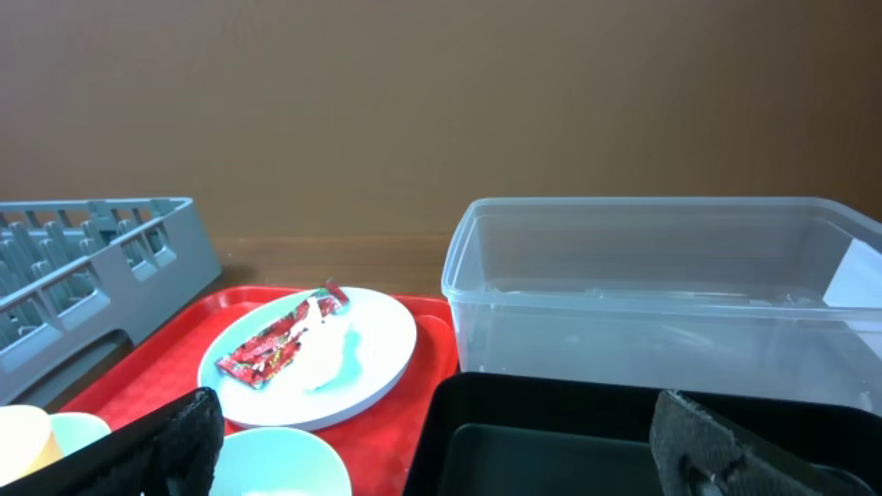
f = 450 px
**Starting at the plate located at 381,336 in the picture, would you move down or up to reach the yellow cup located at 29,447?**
Down

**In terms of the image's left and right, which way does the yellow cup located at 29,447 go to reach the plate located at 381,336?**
Right

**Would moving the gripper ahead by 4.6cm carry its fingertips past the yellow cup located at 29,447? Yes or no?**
No

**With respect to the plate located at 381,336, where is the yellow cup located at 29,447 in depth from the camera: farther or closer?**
Closer

